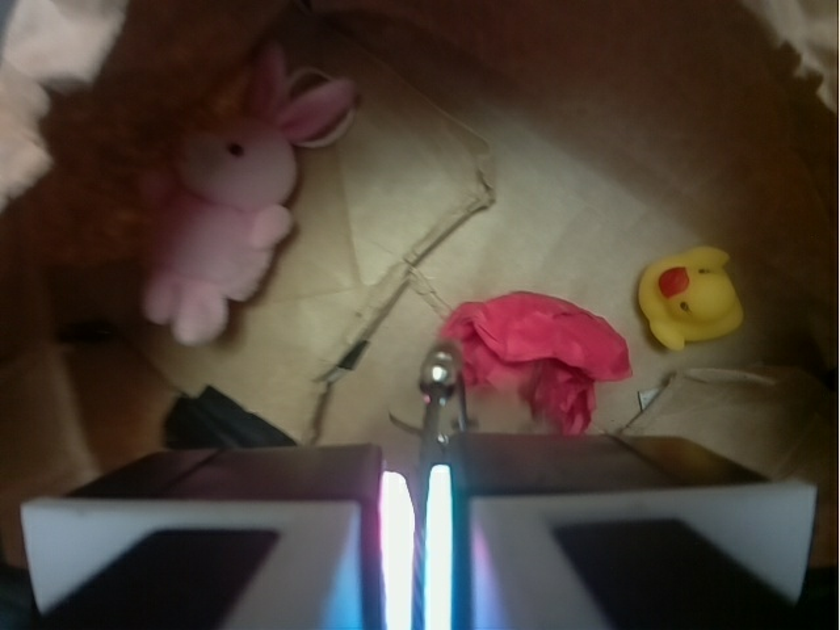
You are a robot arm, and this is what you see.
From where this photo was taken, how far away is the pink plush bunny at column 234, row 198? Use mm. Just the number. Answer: 140
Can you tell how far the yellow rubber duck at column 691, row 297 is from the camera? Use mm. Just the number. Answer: 125
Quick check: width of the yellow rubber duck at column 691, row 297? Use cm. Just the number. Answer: 2.7
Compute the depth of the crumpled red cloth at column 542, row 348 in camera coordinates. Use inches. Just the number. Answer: 4.6
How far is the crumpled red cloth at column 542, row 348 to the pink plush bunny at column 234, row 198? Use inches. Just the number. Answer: 4.2
